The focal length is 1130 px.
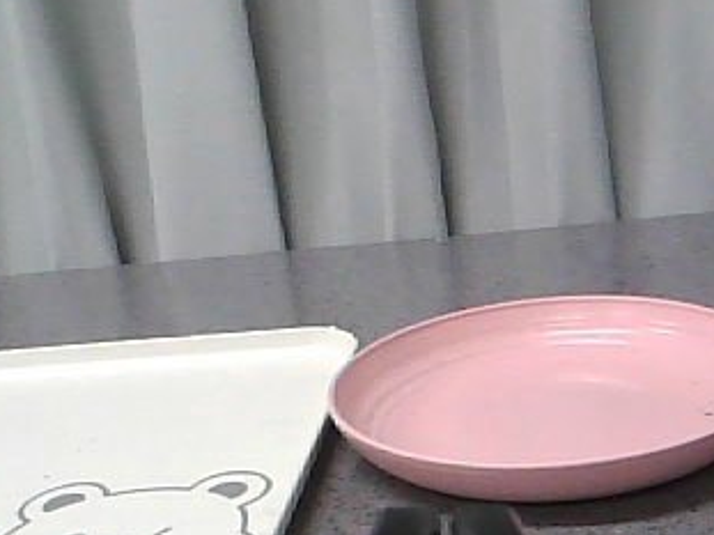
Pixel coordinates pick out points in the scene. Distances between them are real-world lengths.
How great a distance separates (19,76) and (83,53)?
0.161 ft

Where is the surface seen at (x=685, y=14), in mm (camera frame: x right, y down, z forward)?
(241, -186, 828)

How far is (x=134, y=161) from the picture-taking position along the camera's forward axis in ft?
2.96

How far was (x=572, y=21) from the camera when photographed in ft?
2.68

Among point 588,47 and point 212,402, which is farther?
point 588,47

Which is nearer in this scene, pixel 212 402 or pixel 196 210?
pixel 212 402

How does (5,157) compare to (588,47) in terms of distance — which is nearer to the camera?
(588,47)

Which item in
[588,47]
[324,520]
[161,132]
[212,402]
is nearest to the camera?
[324,520]

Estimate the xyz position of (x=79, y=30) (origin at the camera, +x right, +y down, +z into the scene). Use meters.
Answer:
(-0.205, -0.176, 0.877)

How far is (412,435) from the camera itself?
0.49 meters

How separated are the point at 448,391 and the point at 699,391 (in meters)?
0.12

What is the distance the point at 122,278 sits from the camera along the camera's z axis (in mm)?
874

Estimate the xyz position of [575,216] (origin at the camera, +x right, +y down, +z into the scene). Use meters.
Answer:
(0.167, -0.039, 0.863)

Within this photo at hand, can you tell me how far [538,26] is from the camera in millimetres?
828

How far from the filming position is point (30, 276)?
0.91 m

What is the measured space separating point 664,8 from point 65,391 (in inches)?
19.94

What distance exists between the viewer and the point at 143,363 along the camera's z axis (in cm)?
64.2

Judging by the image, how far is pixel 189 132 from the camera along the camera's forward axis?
0.87 metres

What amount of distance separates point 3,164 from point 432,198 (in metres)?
0.34

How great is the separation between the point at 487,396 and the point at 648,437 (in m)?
0.09

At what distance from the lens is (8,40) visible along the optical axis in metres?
0.88

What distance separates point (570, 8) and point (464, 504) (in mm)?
486

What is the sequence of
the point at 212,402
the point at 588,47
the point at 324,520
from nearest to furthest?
the point at 324,520, the point at 212,402, the point at 588,47
